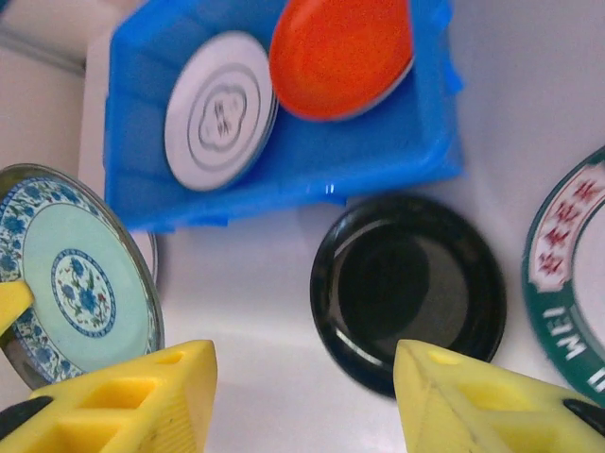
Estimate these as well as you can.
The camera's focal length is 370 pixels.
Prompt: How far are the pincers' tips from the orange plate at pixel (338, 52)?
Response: 303 millimeters.

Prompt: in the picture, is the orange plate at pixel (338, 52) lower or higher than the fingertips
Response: Higher.

